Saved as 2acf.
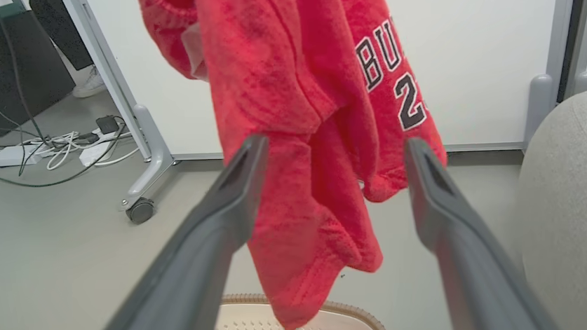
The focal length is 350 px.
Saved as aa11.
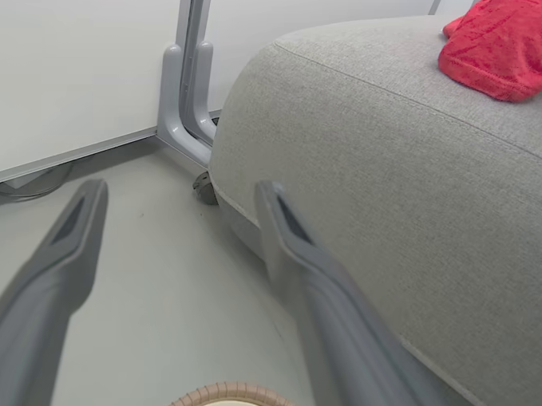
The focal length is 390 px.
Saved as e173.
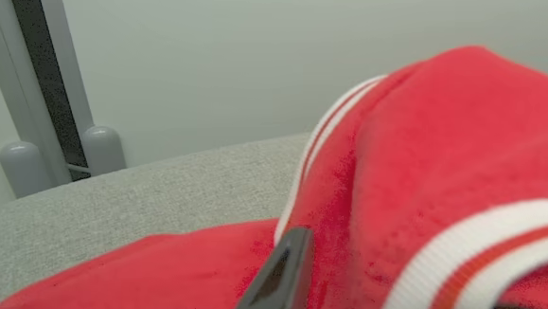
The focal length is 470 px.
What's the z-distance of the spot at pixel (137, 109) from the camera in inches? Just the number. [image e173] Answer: 23.6
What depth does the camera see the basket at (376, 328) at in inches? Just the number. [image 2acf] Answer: 16.2
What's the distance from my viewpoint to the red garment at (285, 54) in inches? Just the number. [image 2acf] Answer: 4.9
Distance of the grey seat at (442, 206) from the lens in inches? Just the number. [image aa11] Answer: 14.4
